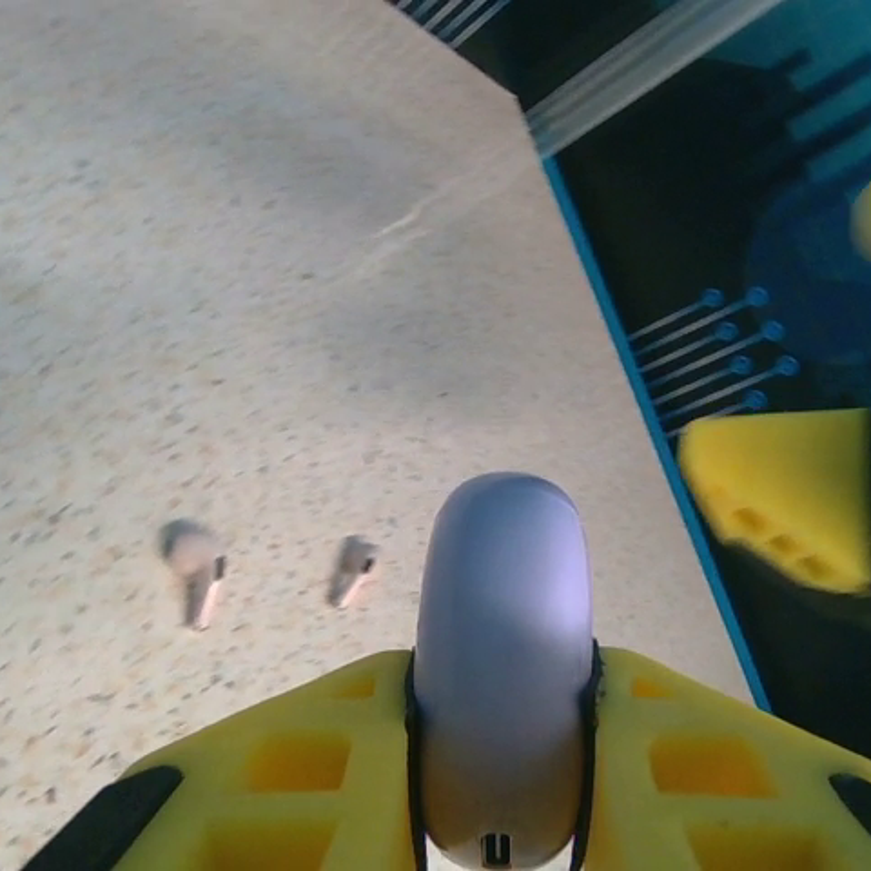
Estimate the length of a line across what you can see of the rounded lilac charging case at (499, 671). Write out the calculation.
True span ~ 2.1 cm
Edges: (411, 671), (599, 671)
Span in pixels = 599 - 411 = 188 px
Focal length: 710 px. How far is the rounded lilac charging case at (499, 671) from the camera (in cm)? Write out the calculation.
Distance from the camera = focal length * true span / span in pixels = 710 * 2.1 / 188 = 7.9 cm
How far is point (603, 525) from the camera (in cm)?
51.2
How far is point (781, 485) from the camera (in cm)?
20.3
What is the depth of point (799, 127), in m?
0.655
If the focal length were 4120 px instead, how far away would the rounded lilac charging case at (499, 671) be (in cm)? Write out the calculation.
Distance from the camera = focal length * true span / span in pixels = 4120 * 2.1 / 188 = 46.0 cm
